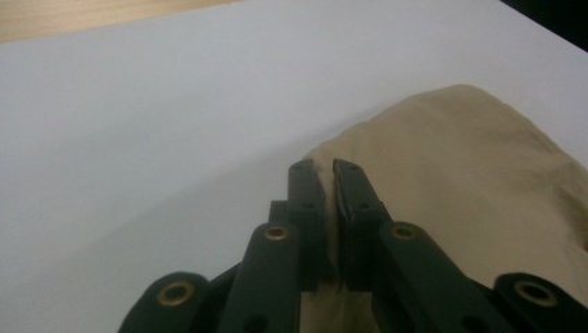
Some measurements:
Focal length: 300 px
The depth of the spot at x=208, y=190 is 15.6 cm.
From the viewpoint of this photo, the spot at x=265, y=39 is 24.5 cm away.
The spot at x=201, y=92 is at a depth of 19.5 cm.
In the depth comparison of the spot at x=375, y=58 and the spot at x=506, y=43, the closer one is the spot at x=375, y=58.
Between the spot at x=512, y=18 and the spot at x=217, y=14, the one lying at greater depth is the spot at x=512, y=18.
